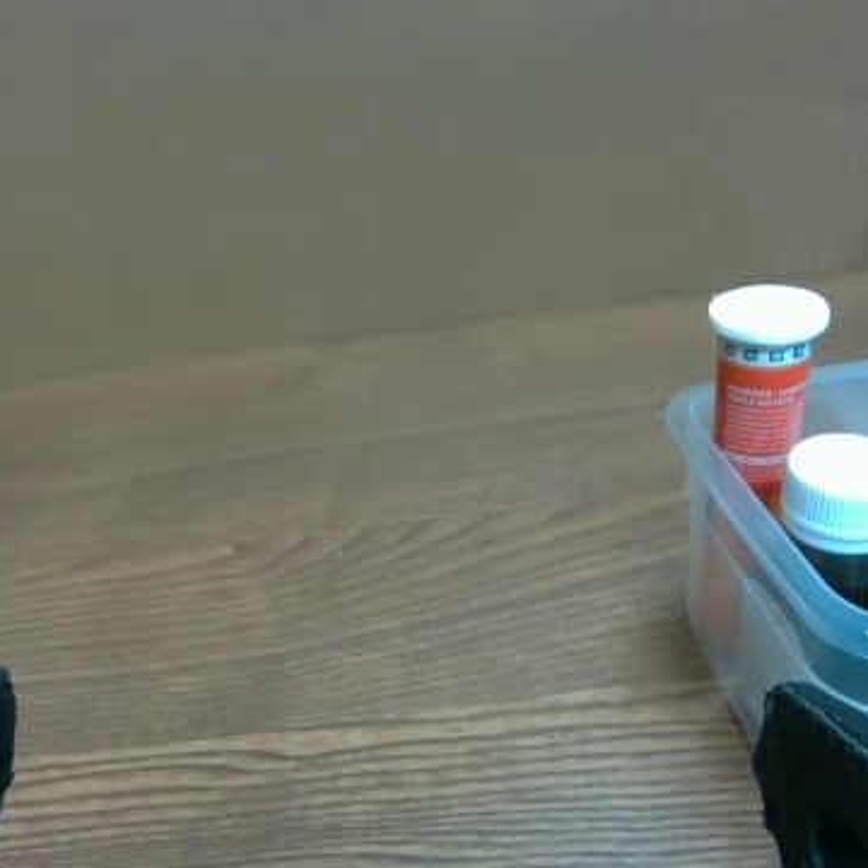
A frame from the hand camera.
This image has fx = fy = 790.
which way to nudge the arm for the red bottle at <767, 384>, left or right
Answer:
Right
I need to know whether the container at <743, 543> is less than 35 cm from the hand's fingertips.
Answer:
Yep
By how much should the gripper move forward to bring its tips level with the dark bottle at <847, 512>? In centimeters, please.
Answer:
10.2 cm
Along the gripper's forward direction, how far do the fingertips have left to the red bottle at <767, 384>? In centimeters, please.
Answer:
15.2 cm
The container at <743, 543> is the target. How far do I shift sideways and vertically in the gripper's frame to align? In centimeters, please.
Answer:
Right by 10.6 cm, then down by 5.7 cm
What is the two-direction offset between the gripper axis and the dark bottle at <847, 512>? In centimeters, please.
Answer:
Right by 12.1 cm, then down by 3.4 cm
